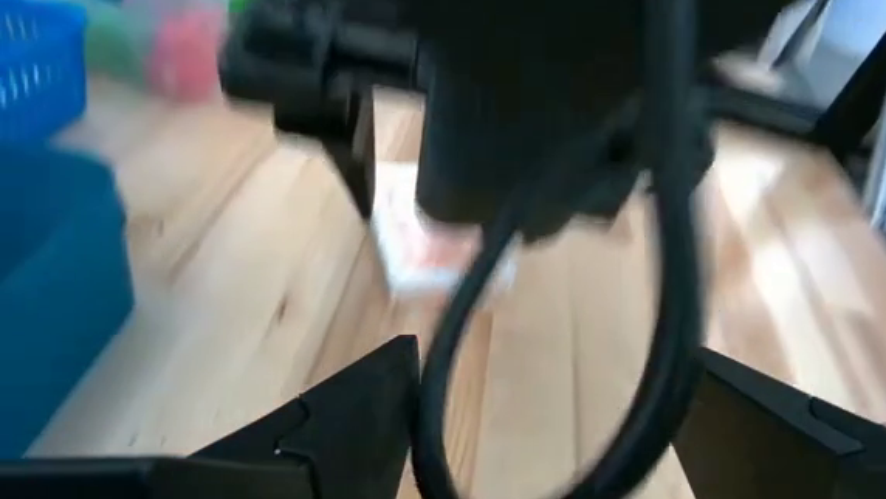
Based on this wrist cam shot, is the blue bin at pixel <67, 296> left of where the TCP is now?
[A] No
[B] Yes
[B]
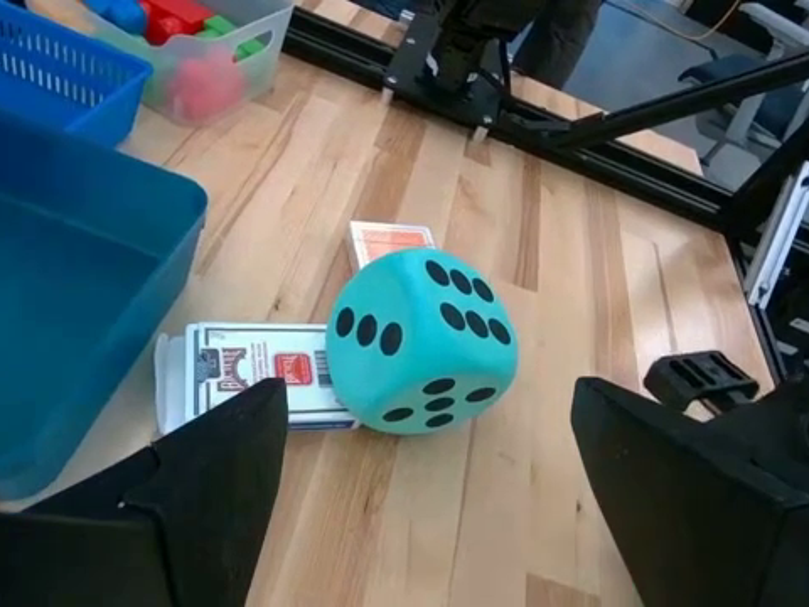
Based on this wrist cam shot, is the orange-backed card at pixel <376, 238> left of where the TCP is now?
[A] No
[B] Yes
[B]
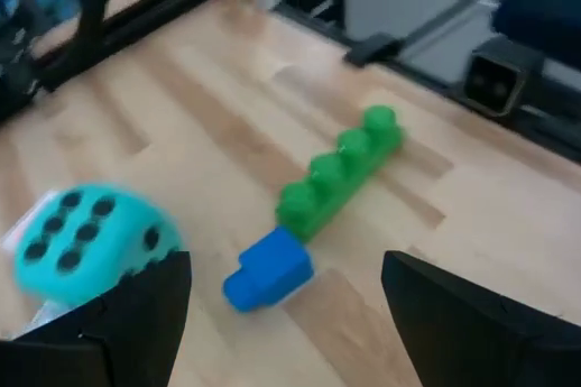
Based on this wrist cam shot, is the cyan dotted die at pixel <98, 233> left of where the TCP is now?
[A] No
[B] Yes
[B]
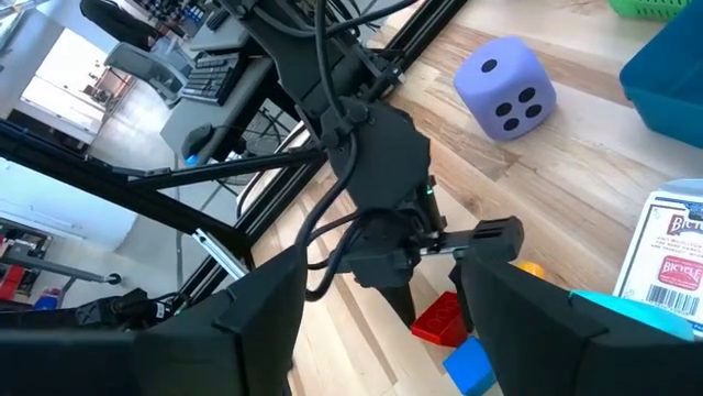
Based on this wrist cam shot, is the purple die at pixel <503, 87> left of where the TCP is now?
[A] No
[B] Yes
[A]
